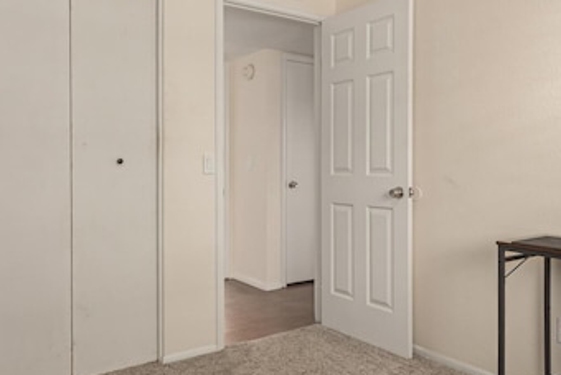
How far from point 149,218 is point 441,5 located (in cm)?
196

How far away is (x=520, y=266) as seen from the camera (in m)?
2.40

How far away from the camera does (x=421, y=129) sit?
2841 mm

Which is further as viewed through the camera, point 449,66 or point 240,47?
point 240,47

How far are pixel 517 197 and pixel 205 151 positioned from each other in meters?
1.67

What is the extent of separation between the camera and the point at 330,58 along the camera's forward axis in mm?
3309

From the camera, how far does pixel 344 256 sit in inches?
129

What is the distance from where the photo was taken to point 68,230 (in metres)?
2.54

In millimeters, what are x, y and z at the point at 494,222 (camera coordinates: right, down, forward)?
(1056, 170, 2492)

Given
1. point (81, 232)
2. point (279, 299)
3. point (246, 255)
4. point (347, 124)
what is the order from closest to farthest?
point (81, 232) < point (347, 124) < point (279, 299) < point (246, 255)

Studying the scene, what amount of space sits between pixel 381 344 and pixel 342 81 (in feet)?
5.33

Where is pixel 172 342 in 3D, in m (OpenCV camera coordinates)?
(-0.60, 0.86, 2.83)

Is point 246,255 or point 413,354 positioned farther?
point 246,255

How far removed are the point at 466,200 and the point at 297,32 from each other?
2214mm

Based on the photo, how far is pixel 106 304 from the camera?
266cm

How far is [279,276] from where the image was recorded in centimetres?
480

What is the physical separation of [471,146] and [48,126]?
83.1 inches

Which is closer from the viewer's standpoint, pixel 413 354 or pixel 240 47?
pixel 413 354

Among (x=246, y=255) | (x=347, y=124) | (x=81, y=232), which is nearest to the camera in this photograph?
(x=81, y=232)

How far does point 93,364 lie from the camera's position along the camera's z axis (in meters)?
2.63

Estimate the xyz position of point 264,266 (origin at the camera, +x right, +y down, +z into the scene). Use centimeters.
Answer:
(-15, 75, 487)

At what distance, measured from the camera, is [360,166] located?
3125mm

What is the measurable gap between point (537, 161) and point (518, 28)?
0.63m
